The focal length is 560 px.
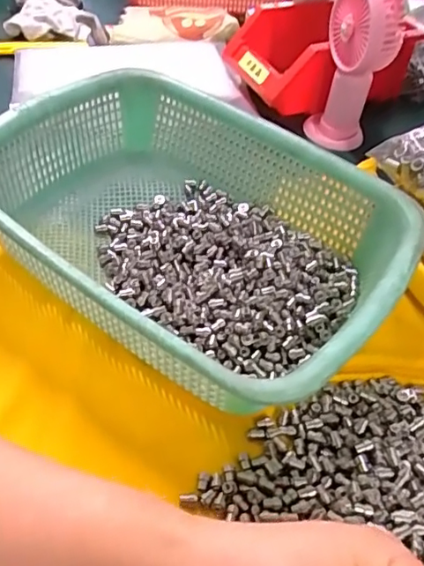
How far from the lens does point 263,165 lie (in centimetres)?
45.7

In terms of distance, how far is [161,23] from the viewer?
74.2 cm

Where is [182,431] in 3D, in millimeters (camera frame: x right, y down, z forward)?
(-18, 89, 337)

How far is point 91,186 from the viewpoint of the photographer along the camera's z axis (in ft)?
1.578

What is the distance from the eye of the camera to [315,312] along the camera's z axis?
38.7 cm

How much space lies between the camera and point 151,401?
0.351m

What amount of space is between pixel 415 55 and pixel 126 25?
0.366 m

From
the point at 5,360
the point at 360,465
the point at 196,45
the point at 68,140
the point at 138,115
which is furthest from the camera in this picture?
the point at 196,45

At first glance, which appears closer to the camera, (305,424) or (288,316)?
(305,424)

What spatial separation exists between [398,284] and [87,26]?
0.560 metres

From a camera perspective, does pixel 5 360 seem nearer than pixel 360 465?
No

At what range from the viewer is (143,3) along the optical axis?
79.4 cm

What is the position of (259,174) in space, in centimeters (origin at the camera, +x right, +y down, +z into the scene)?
(3.8, -8.9, 46.2)

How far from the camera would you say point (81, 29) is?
0.702 m

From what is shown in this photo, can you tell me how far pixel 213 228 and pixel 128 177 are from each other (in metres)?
0.107

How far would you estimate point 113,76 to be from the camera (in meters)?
0.463

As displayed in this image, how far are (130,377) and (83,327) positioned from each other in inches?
2.01

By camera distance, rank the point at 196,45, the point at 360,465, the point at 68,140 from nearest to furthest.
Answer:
the point at 360,465 → the point at 68,140 → the point at 196,45

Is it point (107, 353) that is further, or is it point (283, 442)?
point (107, 353)

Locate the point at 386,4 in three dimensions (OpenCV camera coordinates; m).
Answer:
(0.143, -0.230, 0.473)

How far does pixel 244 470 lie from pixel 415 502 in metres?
0.091

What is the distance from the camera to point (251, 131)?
0.448m

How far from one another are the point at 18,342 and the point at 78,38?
0.490 meters
